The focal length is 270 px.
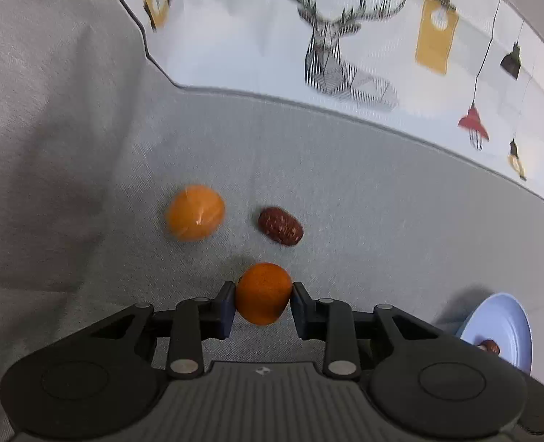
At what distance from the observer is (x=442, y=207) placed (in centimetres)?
25.9

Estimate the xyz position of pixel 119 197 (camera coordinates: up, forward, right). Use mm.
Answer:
(19, 192, -123)

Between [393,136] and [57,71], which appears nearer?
[57,71]

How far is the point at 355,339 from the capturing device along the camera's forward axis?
0.074m

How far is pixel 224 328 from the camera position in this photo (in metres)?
0.102

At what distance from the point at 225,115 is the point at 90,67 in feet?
0.451

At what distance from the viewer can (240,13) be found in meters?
0.260

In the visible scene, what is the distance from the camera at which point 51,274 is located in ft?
0.415

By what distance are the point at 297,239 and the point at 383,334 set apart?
5.05 inches

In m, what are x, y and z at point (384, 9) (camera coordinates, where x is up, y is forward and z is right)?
(0.278, 0.248, 0.149)

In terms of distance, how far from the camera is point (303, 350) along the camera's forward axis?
0.605 ft

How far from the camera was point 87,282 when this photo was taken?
0.543 feet

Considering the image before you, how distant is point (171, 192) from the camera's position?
8.04 inches

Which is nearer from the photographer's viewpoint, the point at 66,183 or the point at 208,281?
the point at 66,183

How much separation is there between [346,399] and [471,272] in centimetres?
28.5

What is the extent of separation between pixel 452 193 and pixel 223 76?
29.4cm

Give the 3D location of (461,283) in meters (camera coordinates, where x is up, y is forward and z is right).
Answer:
(-0.067, 0.233, 0.205)

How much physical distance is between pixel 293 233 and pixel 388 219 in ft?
0.337

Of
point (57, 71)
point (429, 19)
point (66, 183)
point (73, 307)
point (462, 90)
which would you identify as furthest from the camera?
point (462, 90)

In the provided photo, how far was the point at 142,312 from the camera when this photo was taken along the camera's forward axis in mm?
84

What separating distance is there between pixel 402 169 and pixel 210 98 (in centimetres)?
21.2

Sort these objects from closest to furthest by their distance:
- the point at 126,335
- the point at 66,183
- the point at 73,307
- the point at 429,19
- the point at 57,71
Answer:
1. the point at 126,335
2. the point at 57,71
3. the point at 66,183
4. the point at 73,307
5. the point at 429,19

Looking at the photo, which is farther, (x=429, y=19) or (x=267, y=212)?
(x=429, y=19)
